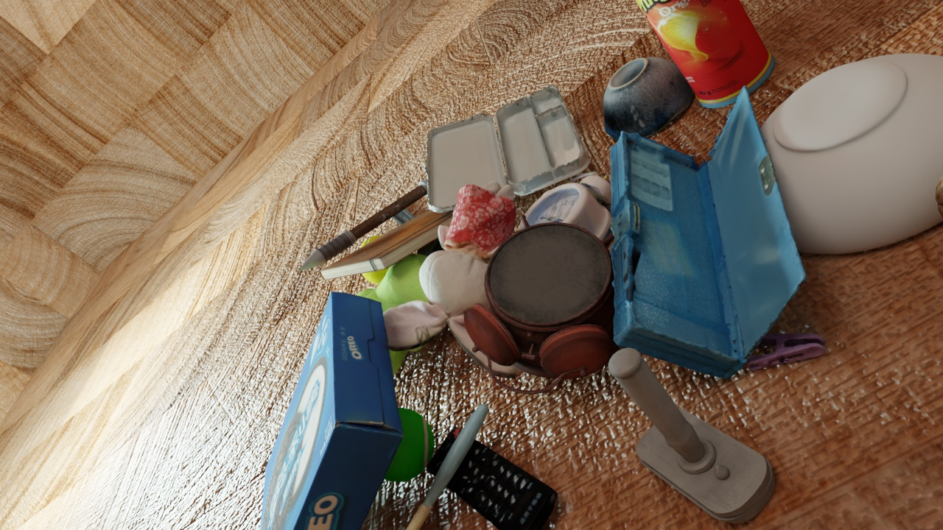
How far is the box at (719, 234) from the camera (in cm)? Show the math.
Opposite edges: (741, 90), (739, 368)
Physical size ≈ 20.7 cm
Size in pixels = √((741 - 739)² + (368 - 90)²) = 278 px
Focal length ≈ 680 px
Depth = focal length × physical size / size in pixels = 680 × 20.7 / 278 = 50.6 cm
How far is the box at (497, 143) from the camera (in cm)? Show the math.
Opposite edges: (426, 182), (575, 126)
Physical size ≈ 19.0 cm
Size in pixels = √((575 - 426)² + (182 - 126)²) = 159 px
Depth = focal length × physical size / size in pixels = 680 × 19.0 / 159 = 81.3 cm
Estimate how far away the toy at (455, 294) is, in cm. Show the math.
Opposite edges: (432, 253), (517, 375)
Physical size ≈ 14.4 cm
Size in pixels = √((517 - 432)² + (375 - 253)²) = 149 px
Depth = focal length × physical size / size in pixels = 680 × 14.4 / 149 = 65.7 cm
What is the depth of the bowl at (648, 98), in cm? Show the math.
Opposite edges: (603, 98), (694, 98)
Physical size ≈ 10.1 cm
Size in pixels = 694 - 603 = 91 px
Depth = focal length × physical size / size in pixels = 680 × 10.1 / 91 = 75.5 cm
